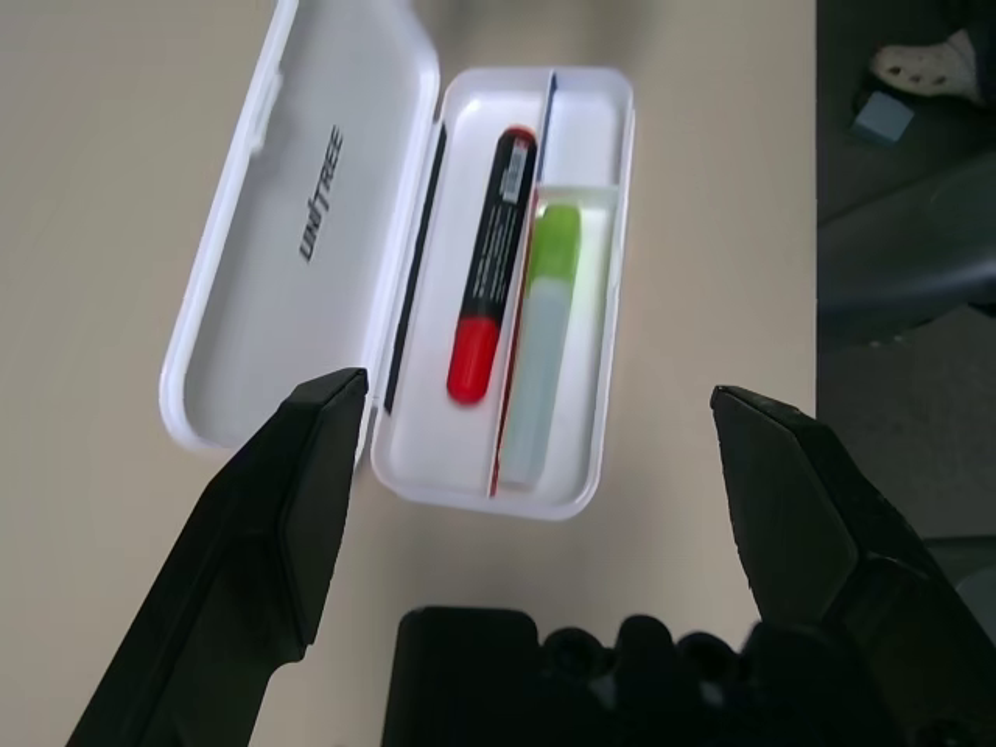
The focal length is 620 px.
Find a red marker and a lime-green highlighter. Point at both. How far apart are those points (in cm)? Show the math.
Red marker: pixel (509, 185), depth: about 26.0 cm
Lime-green highlighter: pixel (551, 271), depth: about 23.7 cm
Offset across the image: about 4.3 cm
Depth offset = 26.0 - 23.7 = 2.3 cm
Distance = sqrt(offset across the image^2 + depth offset^2) = sqrt(4.3^2 + 2.3^2) = 4.9 cm
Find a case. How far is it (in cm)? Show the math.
Pixel: (333, 260)
Edges: (213, 204), (617, 300)
Span in the image = sqrt((617 - 213)^2 + (300 - 204)^2) = 415 px
Physical span: about 15.0 cm
Distance from the camera = focal length * physical span / span in the image = 620 * 15.0 / 415 = 22.4 cm
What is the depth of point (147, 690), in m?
0.06
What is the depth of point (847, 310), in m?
0.43
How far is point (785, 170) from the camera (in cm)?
25.6
